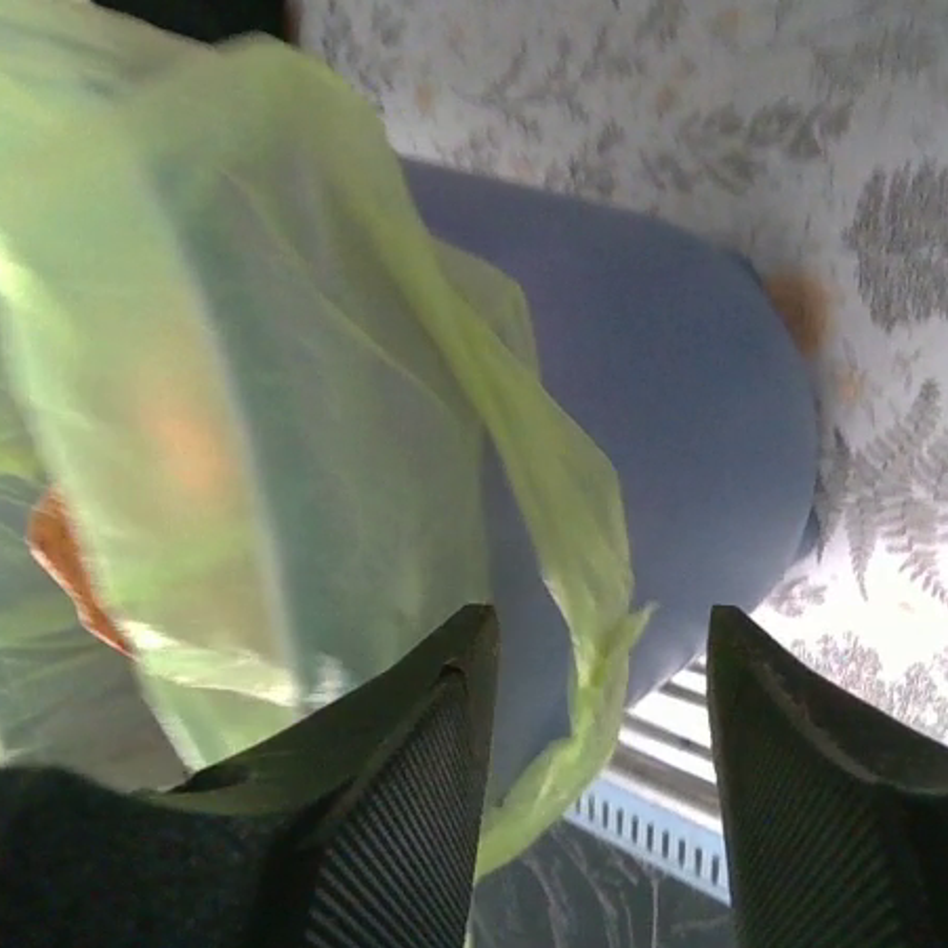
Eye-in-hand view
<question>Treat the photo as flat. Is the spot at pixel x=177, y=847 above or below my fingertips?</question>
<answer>below</answer>
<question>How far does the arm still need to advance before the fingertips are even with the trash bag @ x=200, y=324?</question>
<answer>0.03 m</answer>
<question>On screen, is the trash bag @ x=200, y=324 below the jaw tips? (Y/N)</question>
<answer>N</answer>
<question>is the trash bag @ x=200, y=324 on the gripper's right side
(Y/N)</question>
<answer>N</answer>
